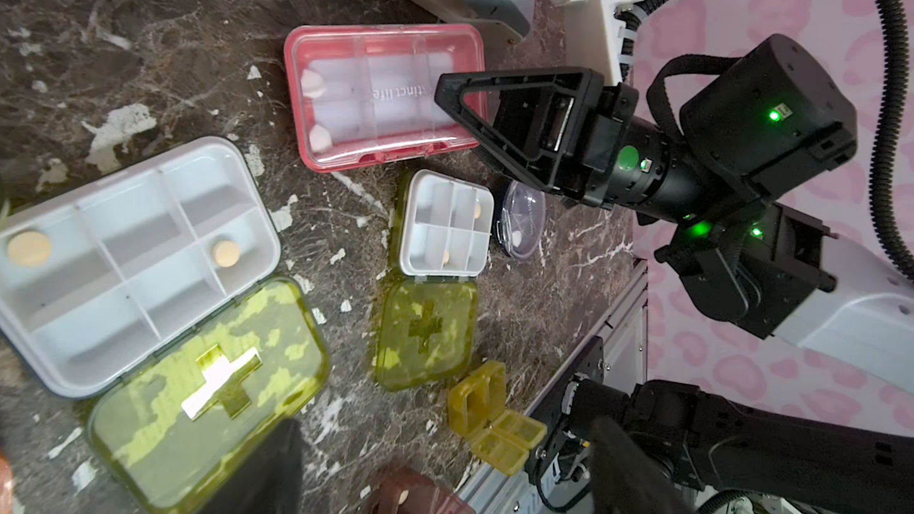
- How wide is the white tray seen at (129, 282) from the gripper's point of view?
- Approximately 2.5in
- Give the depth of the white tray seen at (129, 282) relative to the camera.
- Approximately 6.3in
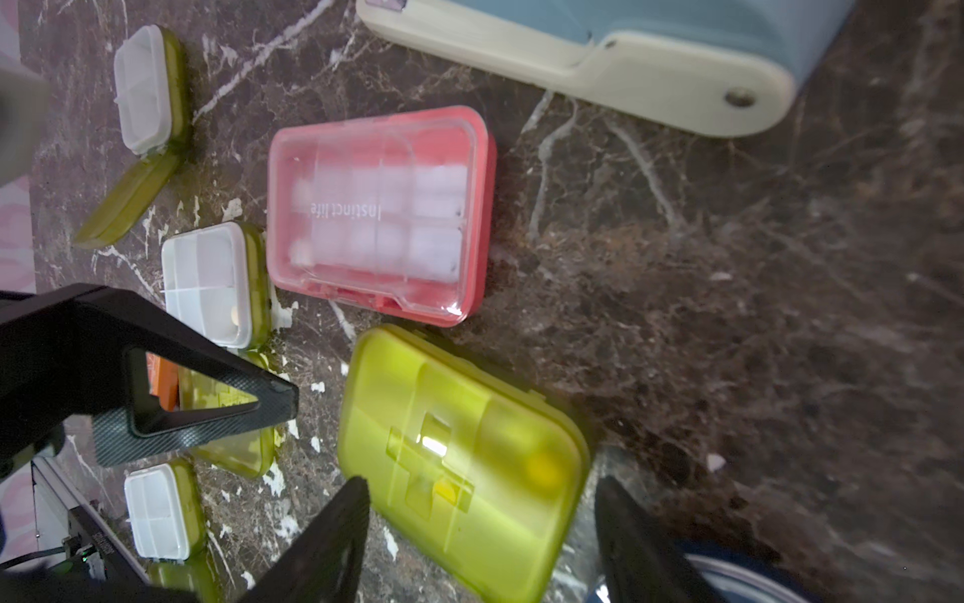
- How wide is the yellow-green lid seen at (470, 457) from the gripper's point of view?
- Approximately 2.7in
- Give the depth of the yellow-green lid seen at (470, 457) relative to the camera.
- Approximately 4.4in
